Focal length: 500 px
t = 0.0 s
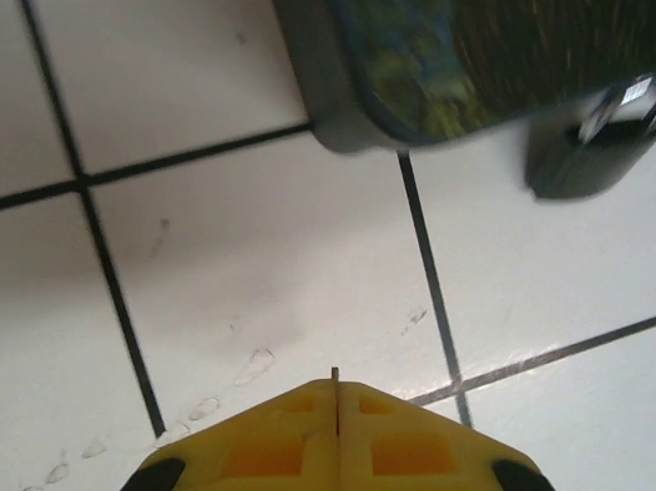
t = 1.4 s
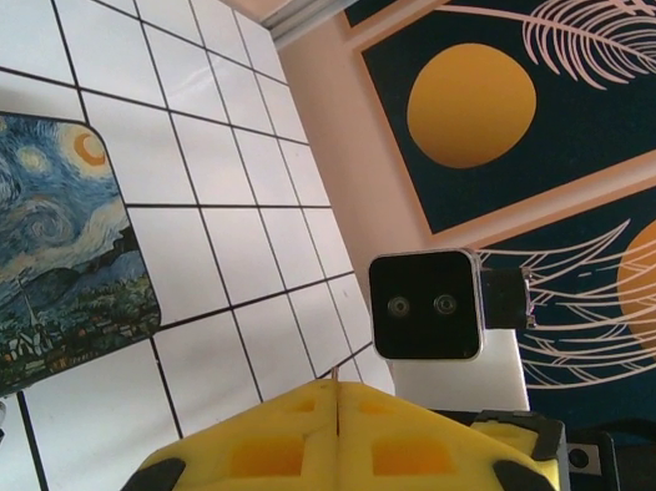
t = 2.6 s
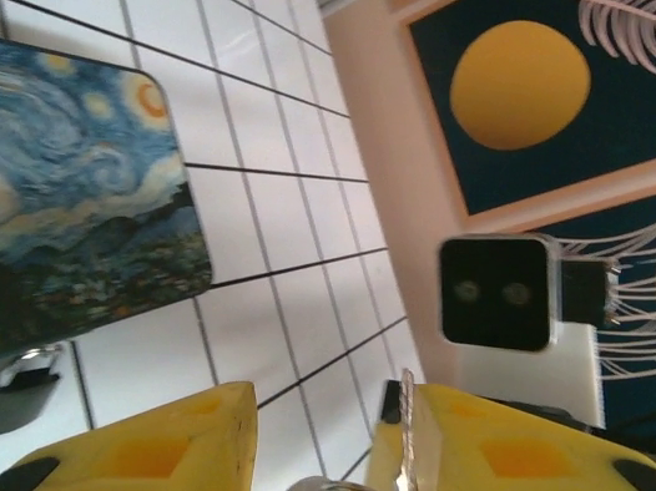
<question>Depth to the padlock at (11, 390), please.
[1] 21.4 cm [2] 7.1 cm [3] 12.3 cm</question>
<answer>[1] 21.4 cm</answer>
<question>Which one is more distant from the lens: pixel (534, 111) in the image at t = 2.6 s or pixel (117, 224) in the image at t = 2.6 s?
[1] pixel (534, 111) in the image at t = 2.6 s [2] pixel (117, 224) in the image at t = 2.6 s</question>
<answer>[1] pixel (534, 111) in the image at t = 2.6 s</answer>
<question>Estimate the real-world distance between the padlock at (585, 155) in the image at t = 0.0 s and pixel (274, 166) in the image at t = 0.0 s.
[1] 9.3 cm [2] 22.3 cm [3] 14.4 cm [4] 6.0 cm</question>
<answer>[1] 9.3 cm</answer>
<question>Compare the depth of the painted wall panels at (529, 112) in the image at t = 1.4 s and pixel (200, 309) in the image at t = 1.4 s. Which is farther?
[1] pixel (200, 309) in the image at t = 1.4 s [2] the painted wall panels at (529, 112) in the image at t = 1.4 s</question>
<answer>[2] the painted wall panels at (529, 112) in the image at t = 1.4 s</answer>
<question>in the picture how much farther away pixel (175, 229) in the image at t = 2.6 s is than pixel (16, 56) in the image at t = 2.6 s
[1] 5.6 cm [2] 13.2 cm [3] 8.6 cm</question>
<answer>[1] 5.6 cm</answer>
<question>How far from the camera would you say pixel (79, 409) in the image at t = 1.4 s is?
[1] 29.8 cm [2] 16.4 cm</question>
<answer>[1] 29.8 cm</answer>
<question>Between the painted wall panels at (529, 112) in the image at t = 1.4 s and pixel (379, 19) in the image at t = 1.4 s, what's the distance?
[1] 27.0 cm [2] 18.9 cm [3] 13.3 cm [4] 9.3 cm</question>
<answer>[1] 27.0 cm</answer>
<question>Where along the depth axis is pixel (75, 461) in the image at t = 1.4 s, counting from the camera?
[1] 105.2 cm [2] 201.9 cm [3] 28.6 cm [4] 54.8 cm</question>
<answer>[3] 28.6 cm</answer>
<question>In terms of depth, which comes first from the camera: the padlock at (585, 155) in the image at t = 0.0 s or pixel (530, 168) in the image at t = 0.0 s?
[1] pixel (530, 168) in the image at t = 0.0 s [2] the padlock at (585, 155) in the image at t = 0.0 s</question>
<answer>[2] the padlock at (585, 155) in the image at t = 0.0 s</answer>
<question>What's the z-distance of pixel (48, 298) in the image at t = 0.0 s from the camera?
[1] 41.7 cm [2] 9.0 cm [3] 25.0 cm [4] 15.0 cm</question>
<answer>[4] 15.0 cm</answer>
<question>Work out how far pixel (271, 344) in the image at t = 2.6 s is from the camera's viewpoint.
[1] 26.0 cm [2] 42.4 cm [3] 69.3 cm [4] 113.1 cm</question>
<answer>[2] 42.4 cm</answer>
